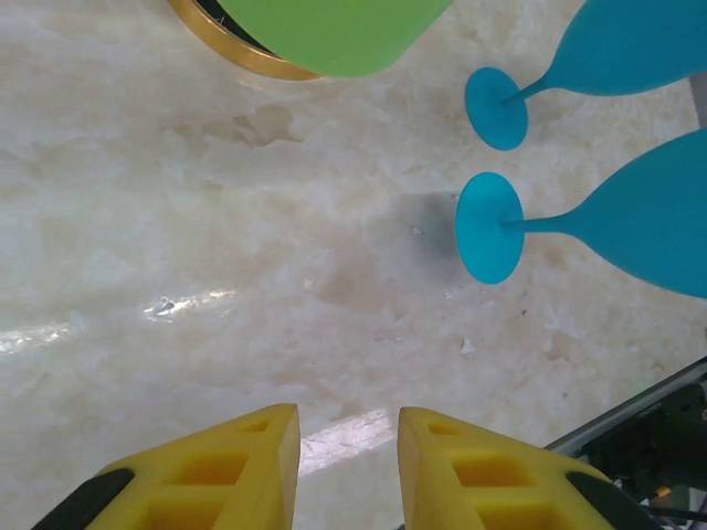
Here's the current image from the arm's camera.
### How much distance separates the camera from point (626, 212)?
about 21.0 centimeters

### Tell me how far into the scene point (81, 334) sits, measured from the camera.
about 21.7 centimeters

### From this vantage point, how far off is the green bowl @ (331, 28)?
about 11.8 centimeters

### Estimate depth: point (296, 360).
about 26.9 centimeters

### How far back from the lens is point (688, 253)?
about 19.0 centimeters

